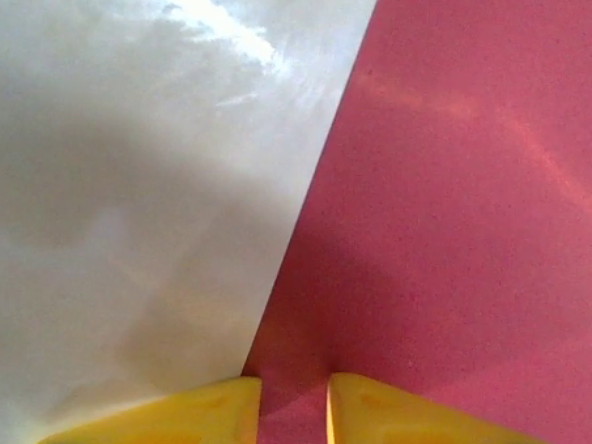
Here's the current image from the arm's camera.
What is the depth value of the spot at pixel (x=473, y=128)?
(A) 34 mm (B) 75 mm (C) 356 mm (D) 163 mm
B
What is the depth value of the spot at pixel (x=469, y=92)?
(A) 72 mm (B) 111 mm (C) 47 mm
A
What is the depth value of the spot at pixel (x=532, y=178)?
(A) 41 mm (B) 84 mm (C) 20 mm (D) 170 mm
B
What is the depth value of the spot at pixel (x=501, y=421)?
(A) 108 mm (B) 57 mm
A
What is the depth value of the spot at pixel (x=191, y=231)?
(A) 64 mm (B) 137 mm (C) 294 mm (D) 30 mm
A
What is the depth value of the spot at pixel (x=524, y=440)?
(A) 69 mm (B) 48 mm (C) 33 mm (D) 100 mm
A
